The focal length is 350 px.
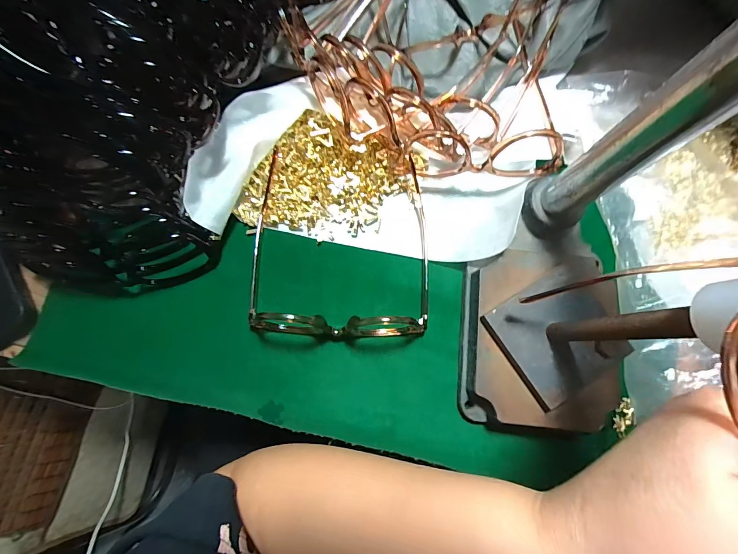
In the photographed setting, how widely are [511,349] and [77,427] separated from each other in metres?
0.849

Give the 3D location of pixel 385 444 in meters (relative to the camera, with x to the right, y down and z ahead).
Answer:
(0.013, 0.130, 0.273)

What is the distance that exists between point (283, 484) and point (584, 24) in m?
0.405

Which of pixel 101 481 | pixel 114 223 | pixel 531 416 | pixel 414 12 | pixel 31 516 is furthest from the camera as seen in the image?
pixel 101 481

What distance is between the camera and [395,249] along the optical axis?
308mm

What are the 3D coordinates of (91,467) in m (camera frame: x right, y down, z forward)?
(-0.580, 0.397, 0.733)

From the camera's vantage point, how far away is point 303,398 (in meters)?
0.284

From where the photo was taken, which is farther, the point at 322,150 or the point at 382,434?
the point at 322,150

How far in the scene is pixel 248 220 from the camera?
305 mm

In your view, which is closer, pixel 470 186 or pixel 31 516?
pixel 470 186

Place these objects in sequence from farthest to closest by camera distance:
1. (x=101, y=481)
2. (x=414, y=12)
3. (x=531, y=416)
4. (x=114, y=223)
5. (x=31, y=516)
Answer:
1. (x=101, y=481)
2. (x=31, y=516)
3. (x=414, y=12)
4. (x=114, y=223)
5. (x=531, y=416)

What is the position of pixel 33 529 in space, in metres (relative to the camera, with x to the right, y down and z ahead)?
(-0.644, 0.484, 0.673)

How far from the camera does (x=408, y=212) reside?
12.39 inches

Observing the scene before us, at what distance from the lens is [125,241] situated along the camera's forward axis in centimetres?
27.5

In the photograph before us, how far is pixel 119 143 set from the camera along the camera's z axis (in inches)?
10.49

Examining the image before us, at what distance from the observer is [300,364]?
29.1 cm

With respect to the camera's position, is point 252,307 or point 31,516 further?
point 31,516

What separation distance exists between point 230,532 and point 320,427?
0.102 m

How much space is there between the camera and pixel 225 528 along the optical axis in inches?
7.05

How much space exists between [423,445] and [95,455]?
2.650 ft

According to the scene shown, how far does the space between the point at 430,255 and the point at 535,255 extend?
0.271 ft

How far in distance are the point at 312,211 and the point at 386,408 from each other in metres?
0.176

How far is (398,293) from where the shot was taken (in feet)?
0.995
